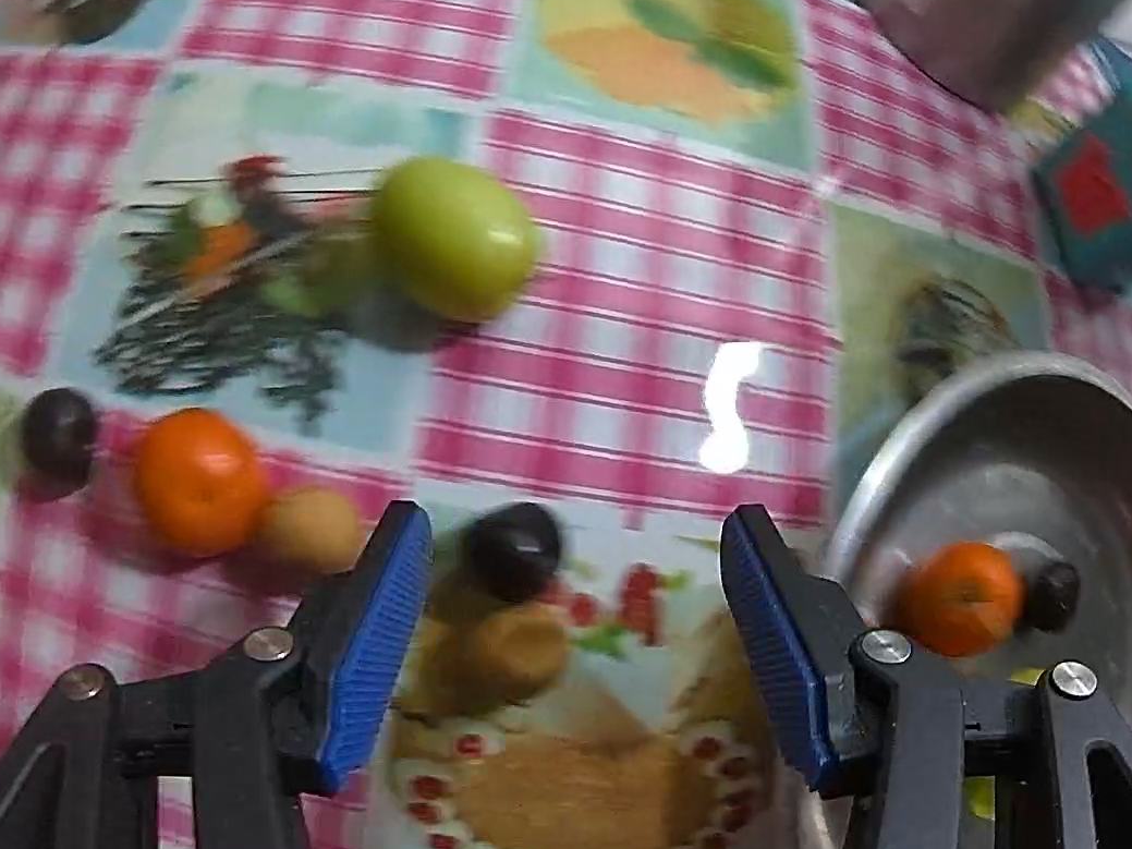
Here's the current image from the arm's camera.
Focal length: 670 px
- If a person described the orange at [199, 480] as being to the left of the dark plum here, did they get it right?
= yes
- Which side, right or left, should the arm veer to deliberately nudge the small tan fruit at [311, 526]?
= left
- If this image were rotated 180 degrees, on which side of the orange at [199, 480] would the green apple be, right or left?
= left
